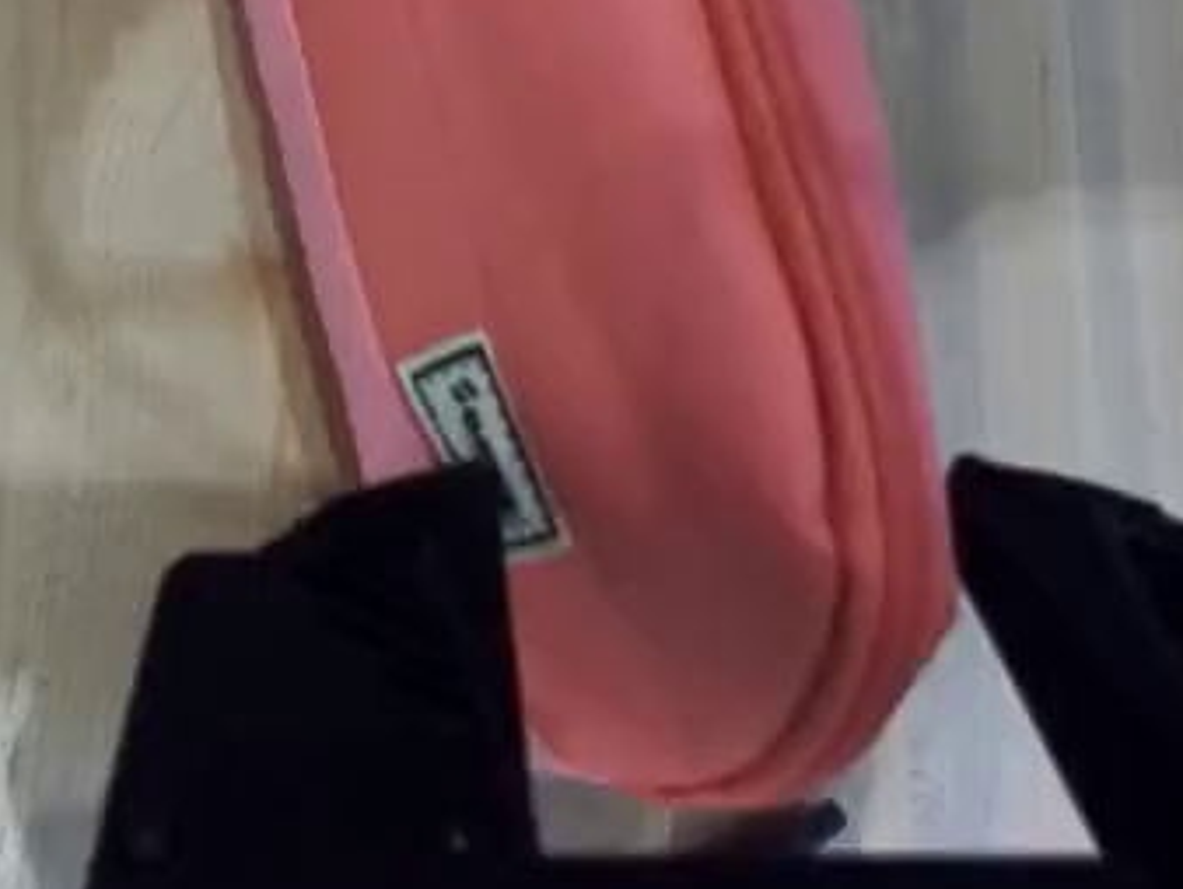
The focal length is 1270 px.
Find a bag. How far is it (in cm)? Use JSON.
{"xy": [586, 180], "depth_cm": 18.0}
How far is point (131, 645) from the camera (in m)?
0.221
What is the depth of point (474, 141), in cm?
19.3
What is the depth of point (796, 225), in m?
0.166
